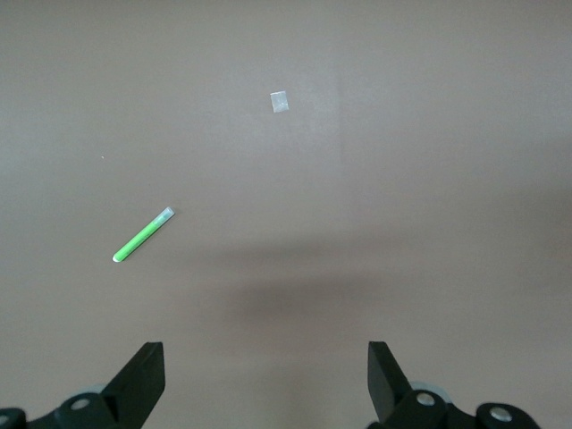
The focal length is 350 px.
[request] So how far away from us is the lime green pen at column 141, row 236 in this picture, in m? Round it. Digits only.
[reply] 0.58
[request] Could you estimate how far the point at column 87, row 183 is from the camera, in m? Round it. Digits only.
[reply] 0.57
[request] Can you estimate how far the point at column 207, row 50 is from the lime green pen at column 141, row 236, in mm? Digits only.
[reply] 319
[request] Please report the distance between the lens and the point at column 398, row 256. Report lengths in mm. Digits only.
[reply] 576
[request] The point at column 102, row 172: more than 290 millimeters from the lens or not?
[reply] Yes
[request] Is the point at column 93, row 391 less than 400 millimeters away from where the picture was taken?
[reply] No
